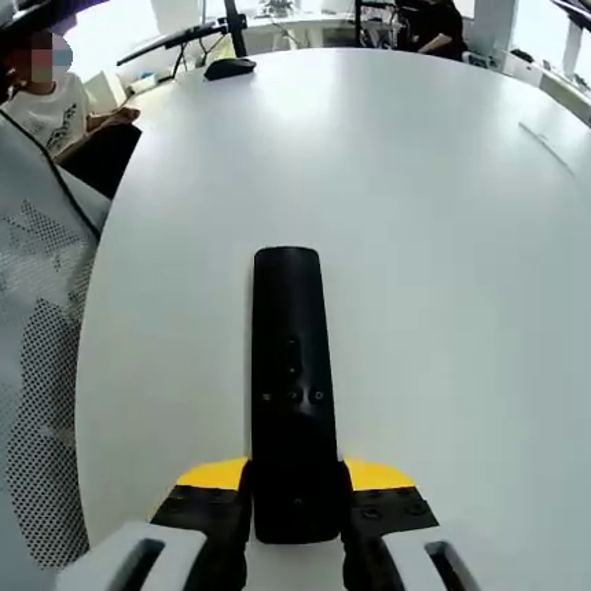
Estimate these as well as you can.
Q: the black remote control, width
(a) 3.8 inches (b) 2.7 inches (c) 1.9 inches (d) 1.4 inches
A: (d) 1.4 inches
Q: Work out how far the black remote control is from the camera's viewpoint.
(a) 4.3 inches (b) 8.4 inches (c) 6.0 inches
A: (a) 4.3 inches
